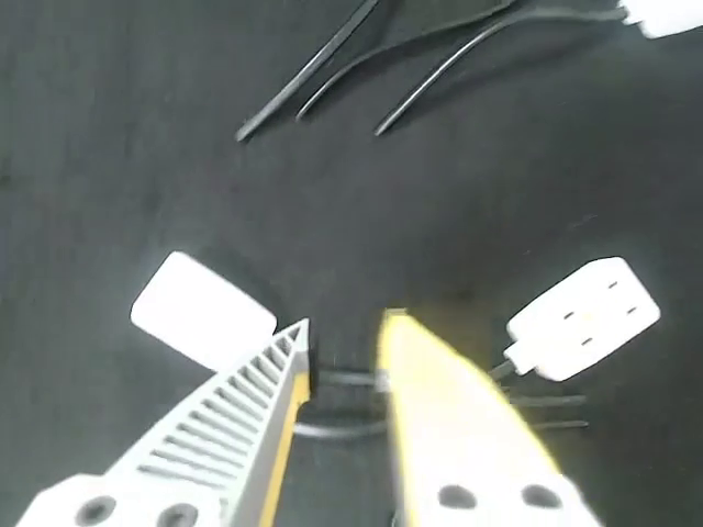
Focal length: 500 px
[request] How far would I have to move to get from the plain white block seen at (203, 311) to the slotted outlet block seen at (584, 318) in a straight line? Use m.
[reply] 0.146m.
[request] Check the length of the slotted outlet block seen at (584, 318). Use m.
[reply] 0.056m.
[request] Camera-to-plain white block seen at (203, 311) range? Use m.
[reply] 0.198m.
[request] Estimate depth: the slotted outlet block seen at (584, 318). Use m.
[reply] 0.188m.
